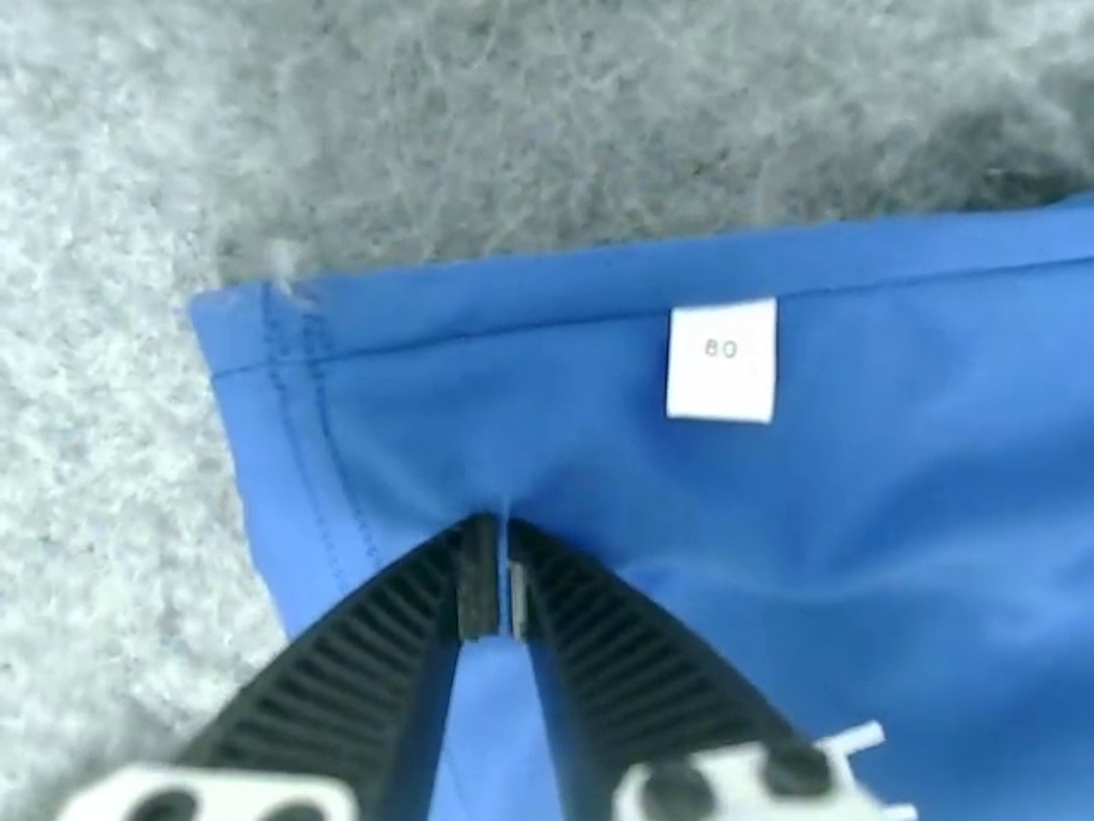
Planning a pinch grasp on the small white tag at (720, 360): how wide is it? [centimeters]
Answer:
1.5 cm
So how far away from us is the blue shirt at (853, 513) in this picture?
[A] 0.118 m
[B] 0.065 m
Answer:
[A]
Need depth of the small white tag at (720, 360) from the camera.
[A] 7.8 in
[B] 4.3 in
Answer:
[B]
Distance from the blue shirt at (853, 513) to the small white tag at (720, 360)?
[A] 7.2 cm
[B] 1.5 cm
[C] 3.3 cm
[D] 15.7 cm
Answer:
[C]
